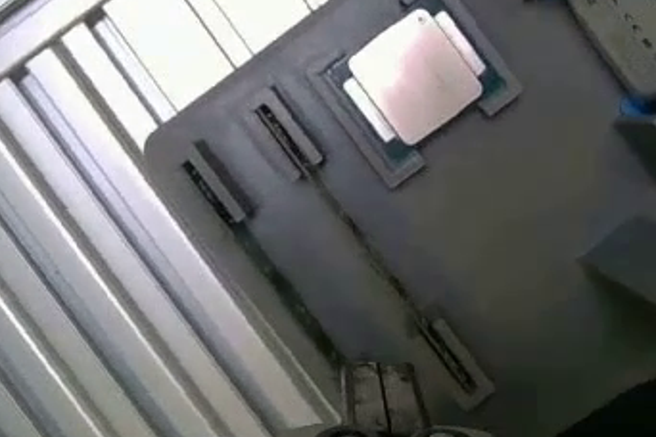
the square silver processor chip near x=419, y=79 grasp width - 49 millimetres
